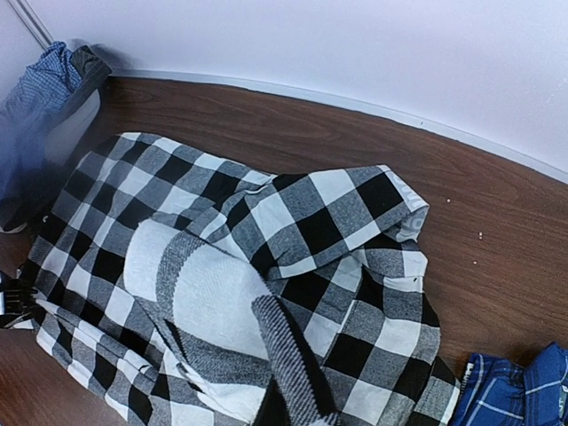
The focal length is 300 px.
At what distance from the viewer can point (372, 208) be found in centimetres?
29.1

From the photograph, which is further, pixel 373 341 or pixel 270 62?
pixel 270 62

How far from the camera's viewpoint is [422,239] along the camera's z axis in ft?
1.052

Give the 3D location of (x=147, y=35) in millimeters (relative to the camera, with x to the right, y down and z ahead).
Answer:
(-248, -310, 428)

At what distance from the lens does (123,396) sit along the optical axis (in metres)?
0.253

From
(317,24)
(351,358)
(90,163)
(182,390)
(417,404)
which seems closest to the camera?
(417,404)

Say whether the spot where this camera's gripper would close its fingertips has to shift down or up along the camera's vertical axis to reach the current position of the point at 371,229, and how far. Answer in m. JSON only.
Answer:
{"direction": "up", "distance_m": 0.037}

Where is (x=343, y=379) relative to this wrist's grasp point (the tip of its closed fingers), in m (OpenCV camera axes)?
(0.053, 0.115, 0.175)

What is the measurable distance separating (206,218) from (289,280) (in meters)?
0.115

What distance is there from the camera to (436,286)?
0.297 meters

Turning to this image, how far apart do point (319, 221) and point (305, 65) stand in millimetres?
242

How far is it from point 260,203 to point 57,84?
48.6cm

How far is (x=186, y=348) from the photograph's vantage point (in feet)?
0.355

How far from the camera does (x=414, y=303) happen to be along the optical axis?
258 millimetres

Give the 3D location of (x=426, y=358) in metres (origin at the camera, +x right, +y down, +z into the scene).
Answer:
(0.134, 0.144, 0.248)

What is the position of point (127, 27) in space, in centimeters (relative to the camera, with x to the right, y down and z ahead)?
(-29.1, -33.2, 41.9)

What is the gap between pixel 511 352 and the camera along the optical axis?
0.252 metres

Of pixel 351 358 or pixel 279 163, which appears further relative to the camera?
pixel 279 163

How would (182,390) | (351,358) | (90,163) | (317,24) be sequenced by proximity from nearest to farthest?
1. (182,390)
2. (351,358)
3. (317,24)
4. (90,163)

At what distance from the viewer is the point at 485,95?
31.6 cm

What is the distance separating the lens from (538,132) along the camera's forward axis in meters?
0.314

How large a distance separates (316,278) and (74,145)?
0.466 m

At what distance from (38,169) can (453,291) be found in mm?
577

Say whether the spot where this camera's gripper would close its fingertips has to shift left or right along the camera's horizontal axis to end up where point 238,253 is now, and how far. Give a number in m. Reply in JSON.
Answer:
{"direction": "left", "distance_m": 0.057}

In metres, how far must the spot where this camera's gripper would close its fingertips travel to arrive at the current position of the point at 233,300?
0.034

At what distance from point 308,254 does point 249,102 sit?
25.7 centimetres
